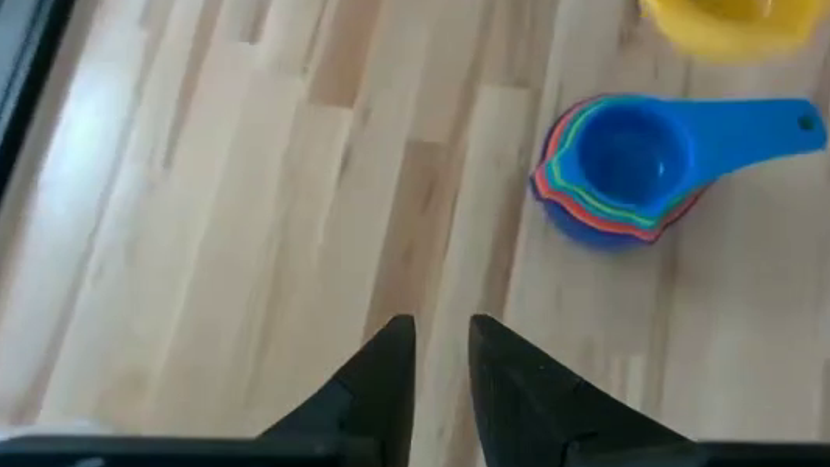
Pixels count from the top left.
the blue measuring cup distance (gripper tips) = 21.4 centimetres
